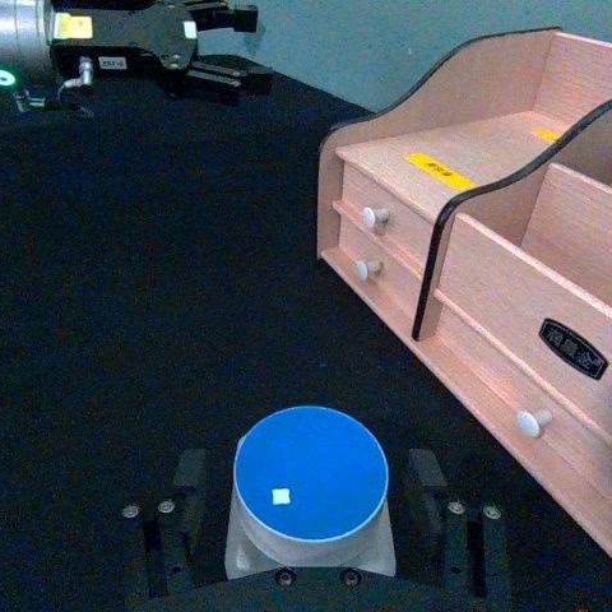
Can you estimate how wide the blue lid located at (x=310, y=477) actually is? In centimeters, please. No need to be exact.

5 cm

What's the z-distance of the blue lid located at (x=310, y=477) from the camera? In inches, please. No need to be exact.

7 in

